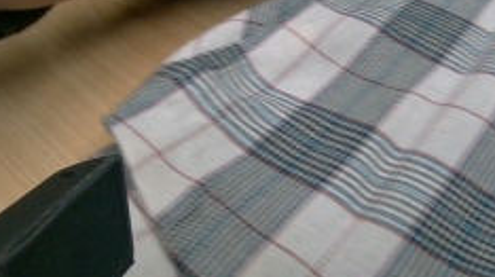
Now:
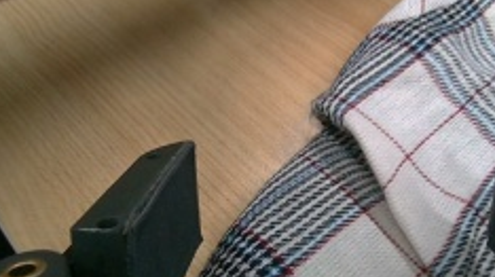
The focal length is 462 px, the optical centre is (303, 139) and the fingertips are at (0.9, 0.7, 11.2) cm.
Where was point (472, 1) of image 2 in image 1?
[238, 45]
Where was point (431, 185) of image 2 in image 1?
[175, 171]
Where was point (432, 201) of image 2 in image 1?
[171, 182]
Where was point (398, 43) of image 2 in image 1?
[171, 77]
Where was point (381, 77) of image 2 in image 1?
[149, 101]
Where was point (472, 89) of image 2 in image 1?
[224, 108]
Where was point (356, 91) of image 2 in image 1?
[128, 111]
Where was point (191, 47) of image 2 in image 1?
[34, 85]
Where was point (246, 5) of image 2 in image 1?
[83, 53]
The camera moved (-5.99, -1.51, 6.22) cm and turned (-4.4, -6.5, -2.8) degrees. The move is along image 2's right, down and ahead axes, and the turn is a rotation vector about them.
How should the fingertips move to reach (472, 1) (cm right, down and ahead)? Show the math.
Match in image 1: (238, 45)
Lens distortion: small
Without the rotation = (238, 45) rotated by (4.4, 6.5, 2.8) degrees = (296, 7)
Shift in x = 296 - 472 = -176 px
Pixels from centre = 296 - 303 = -7 px
Depth = (focal length * move right - pixels from centre * move ahead) / shift = (462 * (-5.99) - (-7) * 6.22) / (-176) = (-2767.38 - (-43.54)) / (-176) = -2723.84 / (-176) = 15.5 cm
Right of the camera = (x - centre x) * depth / focal length = (472 - 303) * 15.5 / 462 = 5.7 cm
Down from the camera = (y - centre y) * depth / focal length = (1 - 139) * 15.5 / 462 = -4.6 cm
From the fingertips = (right, down, depth) - fingertips = (5.7, -4.6, 15.5) - (0.9, 0.7, 11.2) = (4.8, -5.3, 4.3) cm
Between the fingers? no
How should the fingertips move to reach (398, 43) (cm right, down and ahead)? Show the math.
Match in image 1: (171, 77)
Lens distortion: small
Without the rotation = (171, 77) rotated by (4.4, 6.5, 2.8) degrees = (229, 37)
Shift in x = 229 - 398 = -169 px
Pixels from centre = 229 - 303 = -74 px
Depth = (focal length * move right - pixels from centre * move ahead) / shift = (462 * (-5.99) - (-74) * 6.22) / (-169) = (-2767.38 - (-460.28)) / (-169) = -2307.1 / (-169) = 13.7 cm
Right of the camera = (x - centre x) * depth / focal length = (398 - 303) * 13.7 / 462 = 2.8 cm
Down from the camera = (y - centre y) * depth / focal length = (43 - 139) * 13.7 / 462 = -2.8 cm
From the fingertips = (right, down, depth) - fingertips = (2.8, -2.8, 13.7) - (0.9, 0.7, 11.2) = (1.9, -3.5, 2.5) cm
Between the fingers? no
